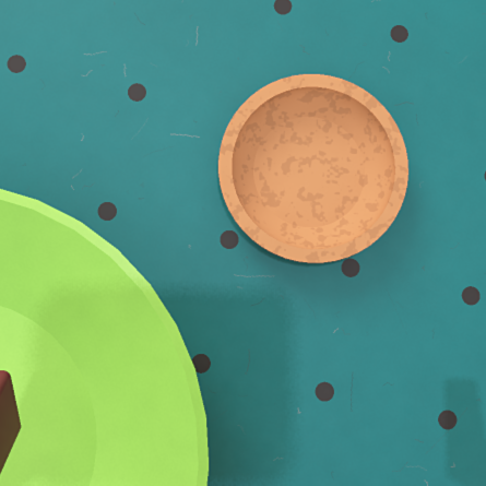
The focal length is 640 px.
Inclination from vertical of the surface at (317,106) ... 55°
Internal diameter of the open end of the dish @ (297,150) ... 2.1 inches
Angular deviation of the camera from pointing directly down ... 6°
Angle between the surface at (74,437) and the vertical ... 90°
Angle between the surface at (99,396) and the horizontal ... 26°
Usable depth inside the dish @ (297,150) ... 0.3 inches
